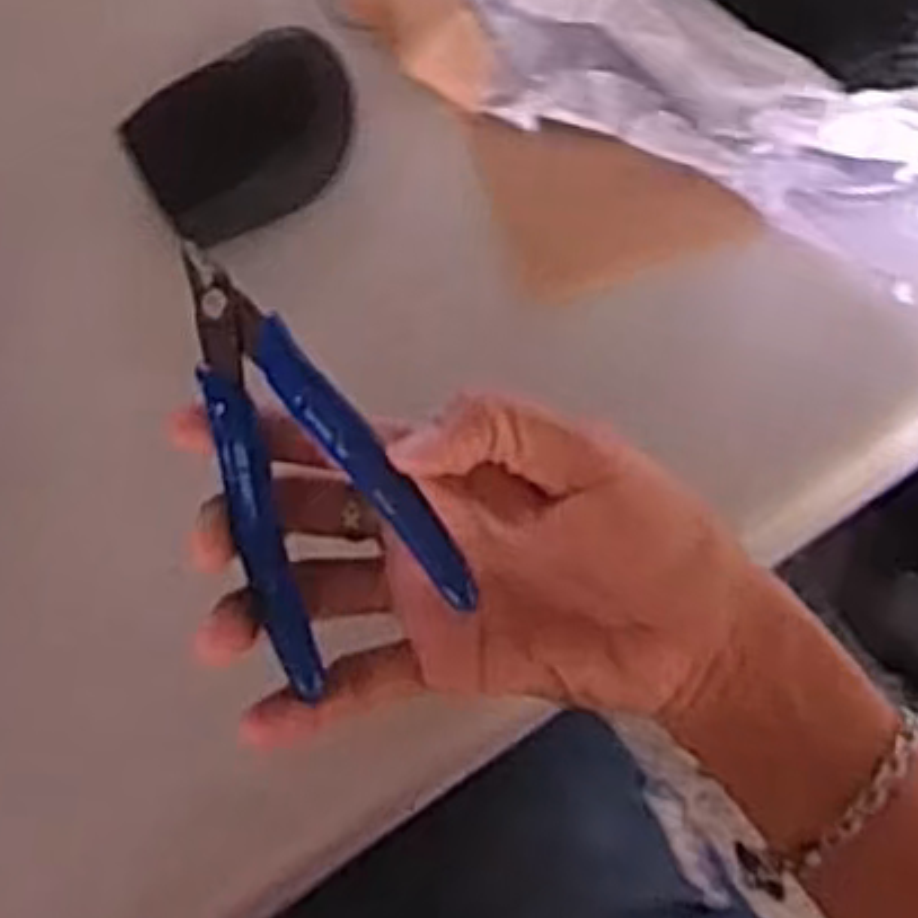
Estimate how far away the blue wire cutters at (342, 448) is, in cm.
39.8
